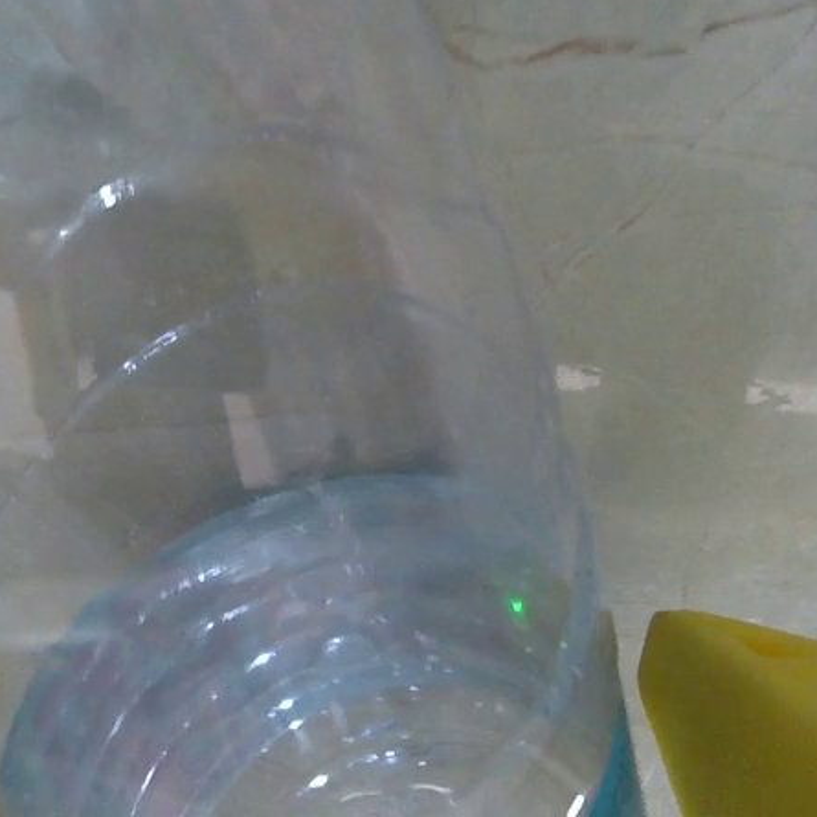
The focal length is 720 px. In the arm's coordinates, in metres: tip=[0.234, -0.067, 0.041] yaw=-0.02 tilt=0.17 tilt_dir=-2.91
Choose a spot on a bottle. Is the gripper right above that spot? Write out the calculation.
Bottle: at (193, 412)
Where the gripper would land: (335, 537)
Gap right in the picture ≈ -0.023 m
Gap up in the picture ≈ 0.018 m
Picture right, in the arm's axes = (cos(yaw), sin(yaw)) = (cos(-0.02), sin(-0.02)) = (1.000, -0.020)
Picture up, in the arm's axes = (-sin(yaw), cos(yaw)) = (0.020, 1.000)
Move = gap right × picture right + gap up × picture up = -0.023 × (1.000, -0.020) + 0.018 × (0.020, 1.000) = (-0.023, 0.018) m
Target = tip + move = (0.234, -0.067) + (-0.023, 0.018) = (0.211, -0.049) m
Length of the move = √((-0.023)² + 0.018²) = 0.029 m
Lined up (within 0.02 m)? 0.029 ≥ 0.02, so no
